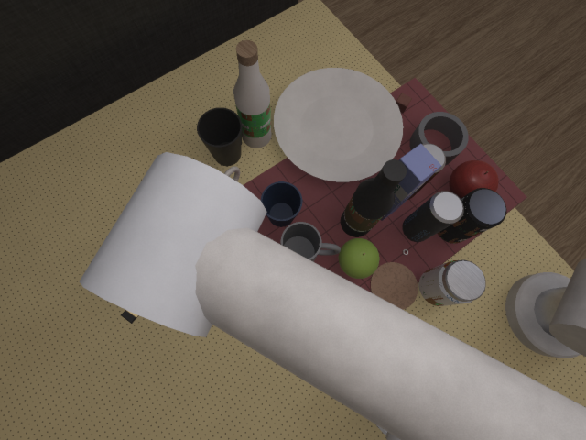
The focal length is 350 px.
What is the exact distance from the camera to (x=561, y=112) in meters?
1.731

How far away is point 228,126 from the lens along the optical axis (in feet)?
2.131

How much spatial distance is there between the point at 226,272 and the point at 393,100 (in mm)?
601

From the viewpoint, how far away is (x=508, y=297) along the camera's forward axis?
623 millimetres

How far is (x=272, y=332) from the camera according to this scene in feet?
0.792

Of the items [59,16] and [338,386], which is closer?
[338,386]

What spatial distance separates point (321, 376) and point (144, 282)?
137 millimetres

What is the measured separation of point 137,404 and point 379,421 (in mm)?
475

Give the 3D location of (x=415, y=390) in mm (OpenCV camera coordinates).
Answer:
(77, 108, 220)

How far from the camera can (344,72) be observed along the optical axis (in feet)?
2.404

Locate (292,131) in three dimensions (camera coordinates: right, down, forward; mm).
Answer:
(-1, -178, 701)

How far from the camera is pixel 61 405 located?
1.818 feet

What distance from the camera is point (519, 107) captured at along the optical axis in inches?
68.07

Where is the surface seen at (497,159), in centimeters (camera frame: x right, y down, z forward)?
(96.5, -28.7, 164.1)

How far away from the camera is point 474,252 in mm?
654

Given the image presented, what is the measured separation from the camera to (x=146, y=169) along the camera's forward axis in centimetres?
67.7

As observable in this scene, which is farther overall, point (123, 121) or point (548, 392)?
point (123, 121)

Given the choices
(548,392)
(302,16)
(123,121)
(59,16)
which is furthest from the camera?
(302,16)

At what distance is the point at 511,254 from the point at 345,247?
32.8cm

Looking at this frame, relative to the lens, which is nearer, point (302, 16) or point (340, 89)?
point (340, 89)

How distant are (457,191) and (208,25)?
653mm

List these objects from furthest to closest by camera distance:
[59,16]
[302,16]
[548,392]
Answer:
[302,16] → [59,16] → [548,392]

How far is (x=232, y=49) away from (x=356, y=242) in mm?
511
